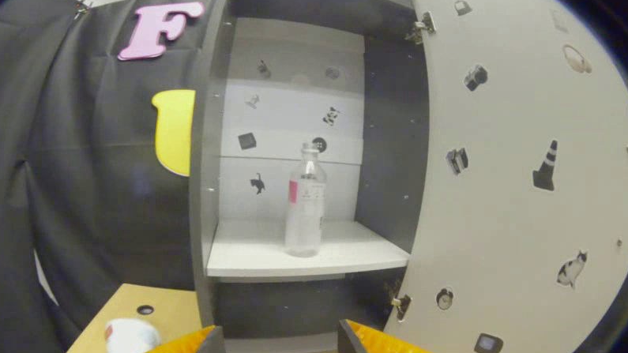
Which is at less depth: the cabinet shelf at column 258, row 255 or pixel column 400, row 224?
The cabinet shelf at column 258, row 255
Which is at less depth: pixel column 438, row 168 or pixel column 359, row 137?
Pixel column 438, row 168
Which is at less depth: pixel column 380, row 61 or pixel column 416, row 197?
Pixel column 416, row 197
